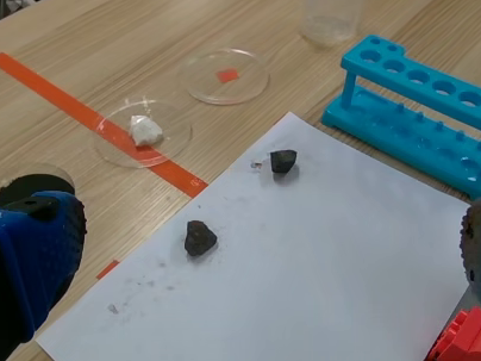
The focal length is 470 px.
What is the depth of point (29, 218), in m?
0.092
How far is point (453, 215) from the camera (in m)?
0.383
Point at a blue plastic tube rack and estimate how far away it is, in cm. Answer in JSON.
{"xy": [474, 167], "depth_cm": 39.8}
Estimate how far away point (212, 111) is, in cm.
46.7
